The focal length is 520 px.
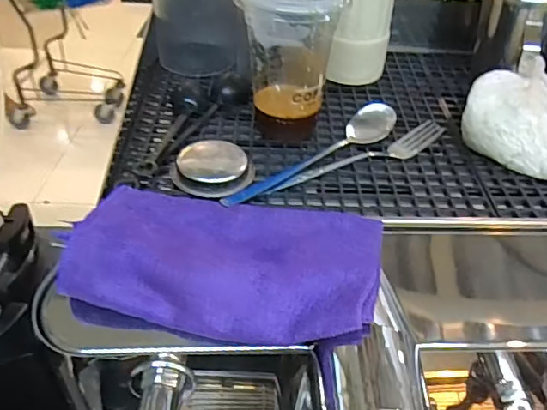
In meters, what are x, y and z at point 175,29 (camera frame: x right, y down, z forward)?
(-0.105, -0.188, 0.563)

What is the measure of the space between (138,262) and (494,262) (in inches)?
32.73

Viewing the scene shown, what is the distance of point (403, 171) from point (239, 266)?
187 mm

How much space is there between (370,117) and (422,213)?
0.386 ft

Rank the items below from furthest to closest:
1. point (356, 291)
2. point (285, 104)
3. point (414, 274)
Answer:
point (414, 274) > point (285, 104) > point (356, 291)

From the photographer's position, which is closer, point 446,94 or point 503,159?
point 503,159

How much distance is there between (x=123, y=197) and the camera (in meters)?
0.379

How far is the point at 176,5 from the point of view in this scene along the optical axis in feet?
1.779

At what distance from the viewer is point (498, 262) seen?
98.7 centimetres

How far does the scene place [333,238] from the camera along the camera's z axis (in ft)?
1.215

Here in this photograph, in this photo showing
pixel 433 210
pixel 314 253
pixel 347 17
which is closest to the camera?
pixel 314 253

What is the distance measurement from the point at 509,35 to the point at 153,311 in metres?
0.455

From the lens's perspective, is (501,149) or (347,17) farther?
(347,17)

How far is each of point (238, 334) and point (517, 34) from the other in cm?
42.9

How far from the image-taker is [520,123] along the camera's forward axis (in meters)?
0.437

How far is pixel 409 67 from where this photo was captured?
606 millimetres

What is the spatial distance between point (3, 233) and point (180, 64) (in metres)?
0.260

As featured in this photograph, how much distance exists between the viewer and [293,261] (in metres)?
0.355

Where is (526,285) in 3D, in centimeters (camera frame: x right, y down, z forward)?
(49.6, 15.7, 98.4)

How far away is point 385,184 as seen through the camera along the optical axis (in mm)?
438

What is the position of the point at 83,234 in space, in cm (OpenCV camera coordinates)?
(-12.1, 1.9, 34.0)

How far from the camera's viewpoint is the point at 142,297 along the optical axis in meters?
0.340

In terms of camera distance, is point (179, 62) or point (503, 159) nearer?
point (503, 159)
